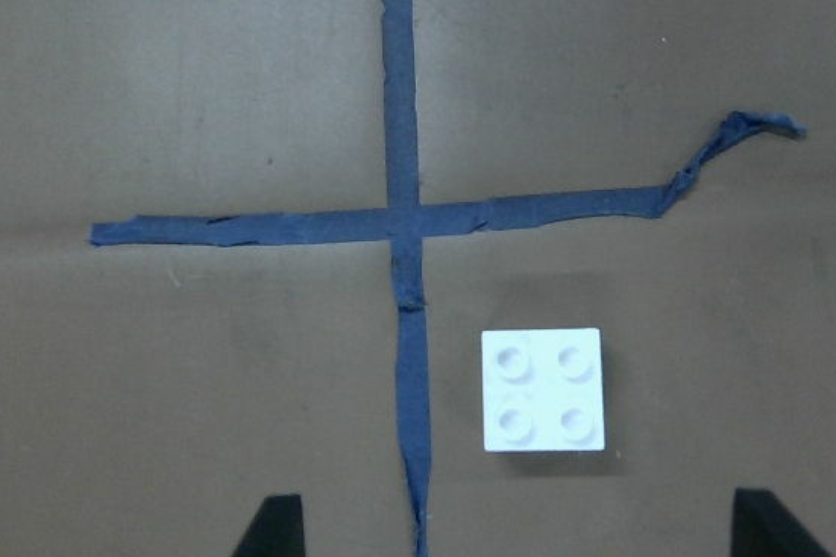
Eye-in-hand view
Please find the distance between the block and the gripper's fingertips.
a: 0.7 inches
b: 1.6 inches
b
